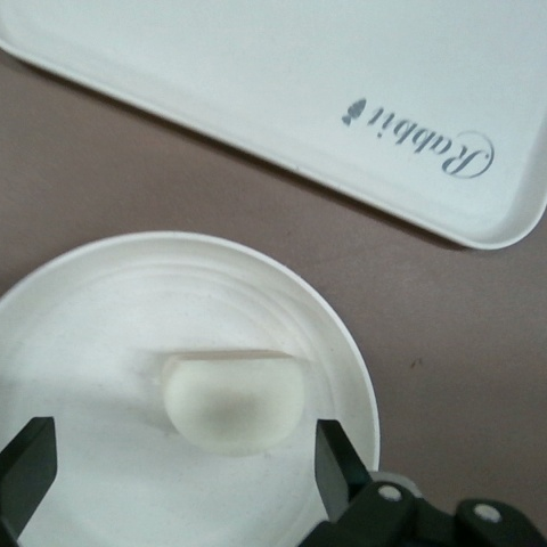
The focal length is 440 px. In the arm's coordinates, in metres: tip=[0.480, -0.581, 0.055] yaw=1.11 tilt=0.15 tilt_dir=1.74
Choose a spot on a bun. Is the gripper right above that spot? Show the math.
Bun: pixel (233, 399)
Where the gripper would land: (182, 424)
Offset right in the picture ≈ 0.022 m
Offset up in the picture ≈ 0.010 m
Picture right, in the arm's axes = (cos(yaw), sin(yaw)) = (cos(1.11), sin(1.11)) = (0.445, 0.896)
Picture up, in the arm's axes = (-sin(yaw), cos(yaw)) = (-0.896, 0.445)
Move = offset right × picture right + offset up × picture up = 0.022 × (0.445, 0.896) + 0.010 × (-0.896, 0.445) = (0.001, 0.024) m
New position = tip + move = (0.480, -0.581) + (0.001, 0.024) = (0.481, -0.557) m
Distance to move = √(0.001² + 0.024²) = 0.024 m
Lined up (within 0.02 m)? 0.024 ≥ 0.02, so no
